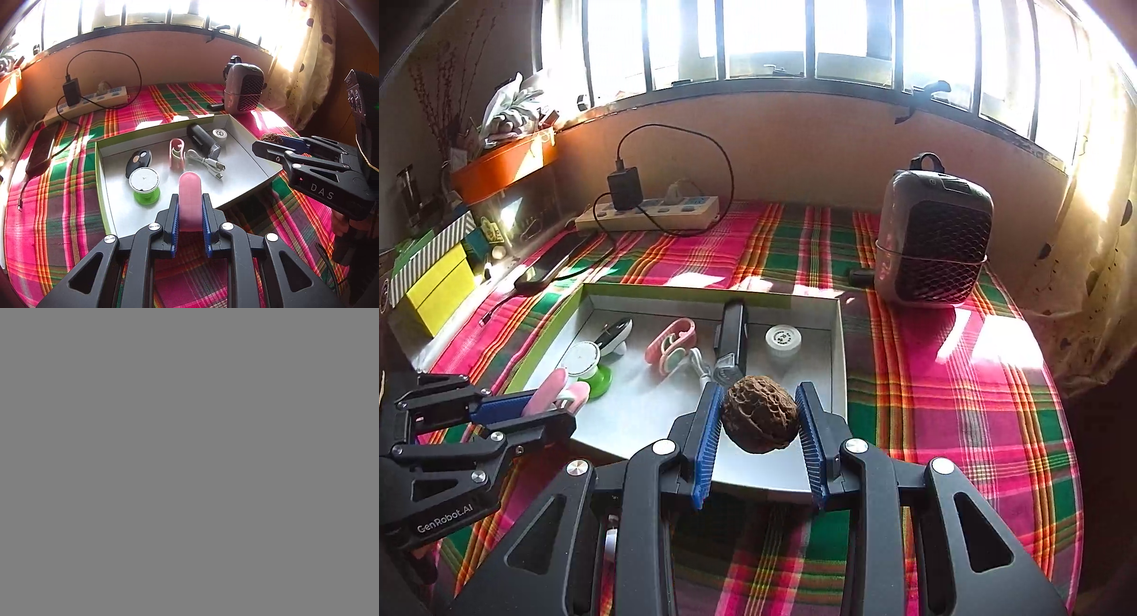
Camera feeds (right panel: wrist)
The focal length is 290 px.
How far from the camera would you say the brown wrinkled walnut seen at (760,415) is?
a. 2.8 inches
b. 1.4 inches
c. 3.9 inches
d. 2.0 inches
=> c
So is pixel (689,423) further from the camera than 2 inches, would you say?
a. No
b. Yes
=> b
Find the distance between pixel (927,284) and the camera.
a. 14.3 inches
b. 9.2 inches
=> b
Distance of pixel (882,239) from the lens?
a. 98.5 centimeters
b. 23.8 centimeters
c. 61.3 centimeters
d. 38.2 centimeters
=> b
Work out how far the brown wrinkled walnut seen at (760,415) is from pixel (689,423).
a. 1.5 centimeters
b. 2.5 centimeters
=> b
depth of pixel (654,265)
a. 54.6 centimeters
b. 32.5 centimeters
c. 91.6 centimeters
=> b
